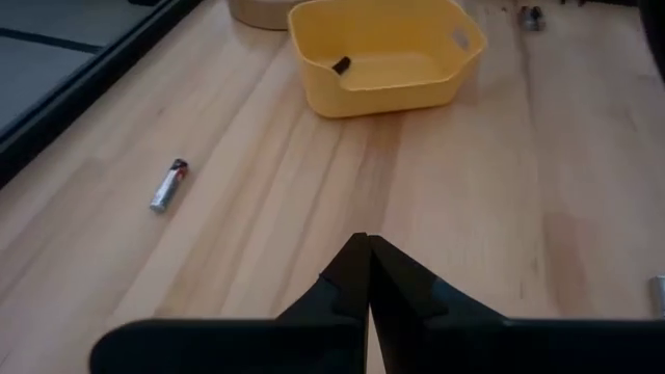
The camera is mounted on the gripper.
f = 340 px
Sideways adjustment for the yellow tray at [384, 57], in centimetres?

right by 4.0

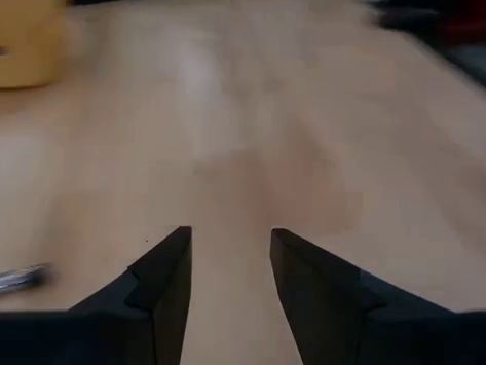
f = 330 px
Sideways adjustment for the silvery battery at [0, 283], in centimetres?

left by 11.6

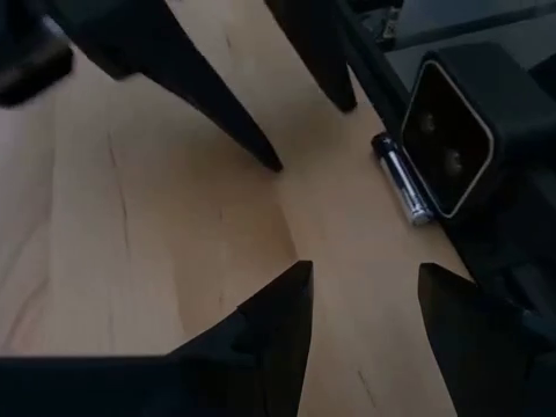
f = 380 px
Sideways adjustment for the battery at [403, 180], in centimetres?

right by 1.9

